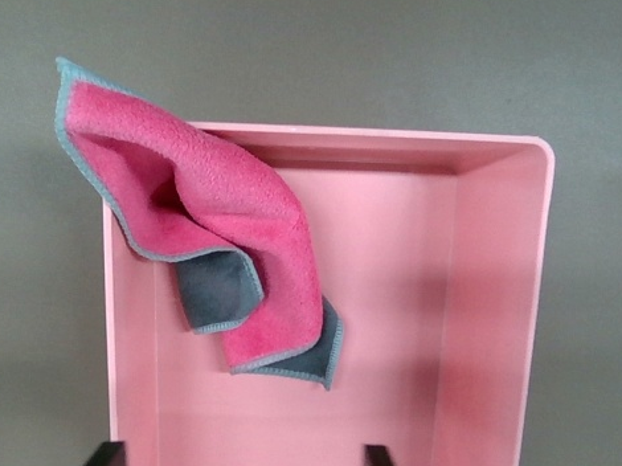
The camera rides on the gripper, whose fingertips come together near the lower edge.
**Question:** What vertical correction in the tool frame aligns the tool tip with the cloth seen at column 215, row 238?
(A) up by 6.6 cm
(B) down by 6.6 cm
**Answer:** (A)

**Question:** Is the cloth seen at column 215, row 238 sitting left or right of the fingertips?
(A) left
(B) right
**Answer:** (A)

